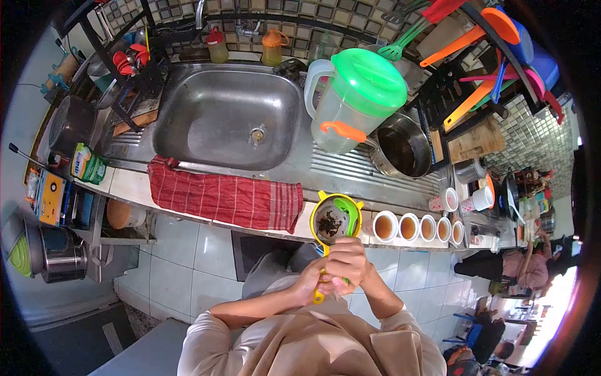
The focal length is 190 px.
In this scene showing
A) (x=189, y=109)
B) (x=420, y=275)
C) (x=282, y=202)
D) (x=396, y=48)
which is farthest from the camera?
(x=420, y=275)

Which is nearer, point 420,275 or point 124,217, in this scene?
point 124,217

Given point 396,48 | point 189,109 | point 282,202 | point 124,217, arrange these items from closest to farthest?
1. point 396,48
2. point 282,202
3. point 189,109
4. point 124,217

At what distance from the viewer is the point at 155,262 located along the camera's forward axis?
3.824ft

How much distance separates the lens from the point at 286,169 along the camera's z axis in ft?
1.64

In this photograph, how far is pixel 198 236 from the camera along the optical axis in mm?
1245

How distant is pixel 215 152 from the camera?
0.61 m

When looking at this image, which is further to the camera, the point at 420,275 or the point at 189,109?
the point at 420,275

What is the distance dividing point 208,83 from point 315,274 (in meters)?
0.74

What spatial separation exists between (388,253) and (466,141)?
1265 millimetres

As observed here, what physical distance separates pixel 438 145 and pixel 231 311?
0.69 m

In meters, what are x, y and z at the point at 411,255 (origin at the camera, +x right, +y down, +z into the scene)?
(1.052, 0.552, 1.417)

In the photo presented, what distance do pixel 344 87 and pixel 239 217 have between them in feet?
1.17

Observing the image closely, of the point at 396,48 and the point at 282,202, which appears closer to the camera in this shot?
the point at 396,48

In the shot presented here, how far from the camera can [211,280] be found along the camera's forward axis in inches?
45.93

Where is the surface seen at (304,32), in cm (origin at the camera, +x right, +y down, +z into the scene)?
(3.6, -51.8, 45.9)

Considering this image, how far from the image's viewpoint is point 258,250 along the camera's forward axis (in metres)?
1.23

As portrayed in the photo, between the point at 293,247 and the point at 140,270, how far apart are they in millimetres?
1300

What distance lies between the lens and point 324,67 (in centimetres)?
28.3

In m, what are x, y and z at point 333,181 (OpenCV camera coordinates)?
(0.109, -0.034, 0.509)

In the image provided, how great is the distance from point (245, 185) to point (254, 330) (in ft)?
1.06

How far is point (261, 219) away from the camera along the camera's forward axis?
44.5 centimetres

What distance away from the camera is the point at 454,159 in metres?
0.39
